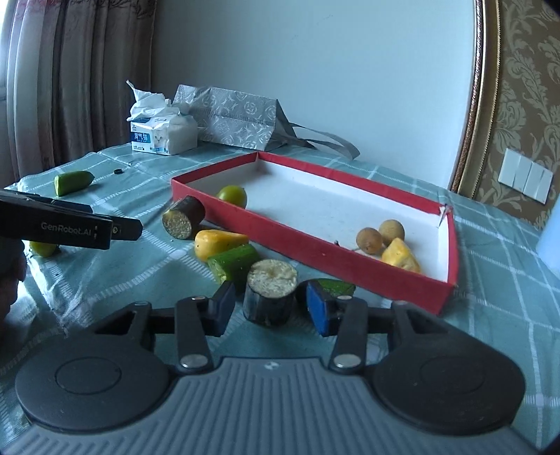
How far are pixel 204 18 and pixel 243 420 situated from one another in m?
1.155

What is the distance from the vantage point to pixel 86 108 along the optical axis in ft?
2.373

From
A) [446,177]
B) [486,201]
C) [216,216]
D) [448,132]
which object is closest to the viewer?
[216,216]

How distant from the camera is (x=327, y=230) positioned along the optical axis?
28.7cm

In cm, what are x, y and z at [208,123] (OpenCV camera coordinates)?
(-14.4, -23.0, 56.4)

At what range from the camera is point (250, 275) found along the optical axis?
0.570 ft

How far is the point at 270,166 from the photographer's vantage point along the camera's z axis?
0.429 m

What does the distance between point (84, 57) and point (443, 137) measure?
1203 millimetres

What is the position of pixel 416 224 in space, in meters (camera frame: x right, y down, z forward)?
(0.198, 0.002, 0.314)

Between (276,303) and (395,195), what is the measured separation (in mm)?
264

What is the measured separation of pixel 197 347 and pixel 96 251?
0.216 meters

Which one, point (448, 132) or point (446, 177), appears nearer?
point (448, 132)

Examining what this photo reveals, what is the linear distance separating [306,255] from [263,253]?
42 millimetres

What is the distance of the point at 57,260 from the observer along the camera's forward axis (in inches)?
7.63

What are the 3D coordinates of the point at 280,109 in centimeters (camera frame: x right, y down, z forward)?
(2.1, -23.8, 51.1)

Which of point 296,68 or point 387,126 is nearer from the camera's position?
point 387,126

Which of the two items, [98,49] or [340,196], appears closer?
[340,196]

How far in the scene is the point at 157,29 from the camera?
2.920 feet

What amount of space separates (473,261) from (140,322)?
0.346m

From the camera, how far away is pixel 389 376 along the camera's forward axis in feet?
0.155

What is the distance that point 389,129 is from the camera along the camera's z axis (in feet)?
2.142

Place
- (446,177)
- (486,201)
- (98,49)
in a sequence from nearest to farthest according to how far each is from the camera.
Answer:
(486,201) → (446,177) → (98,49)

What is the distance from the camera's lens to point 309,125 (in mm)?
775
